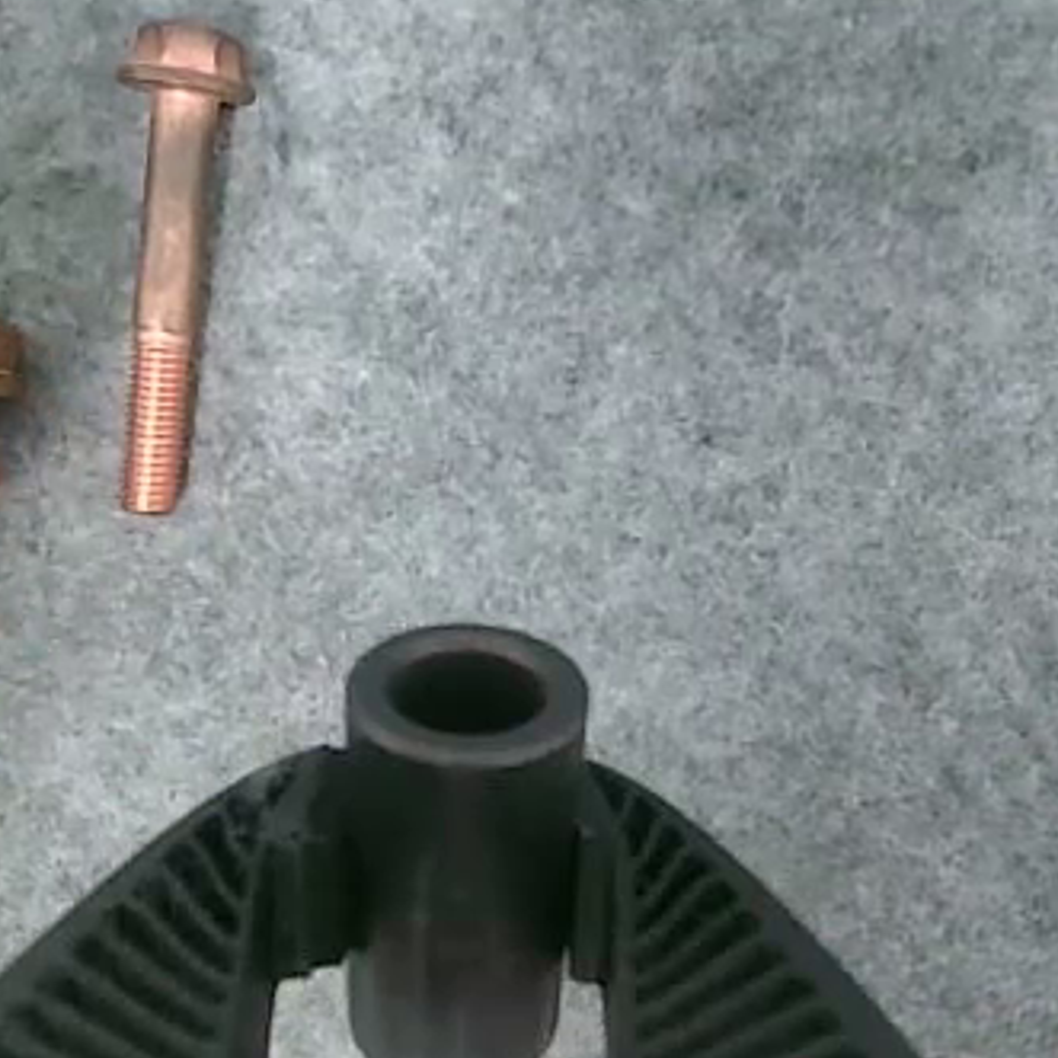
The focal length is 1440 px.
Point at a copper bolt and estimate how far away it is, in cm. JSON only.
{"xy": [193, 75], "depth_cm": 21.7}
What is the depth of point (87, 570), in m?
0.242
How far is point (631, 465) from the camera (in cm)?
23.0
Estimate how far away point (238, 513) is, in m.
0.238
